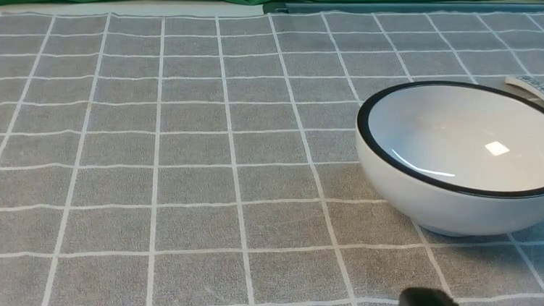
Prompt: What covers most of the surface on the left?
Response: A grey cloth with white grid lines

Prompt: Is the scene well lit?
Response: Yes, the scene is brightly and fairly evenly lit.

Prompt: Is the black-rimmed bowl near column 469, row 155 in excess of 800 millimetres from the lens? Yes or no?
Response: No

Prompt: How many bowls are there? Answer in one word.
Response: One

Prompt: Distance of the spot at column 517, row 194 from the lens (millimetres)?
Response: 303

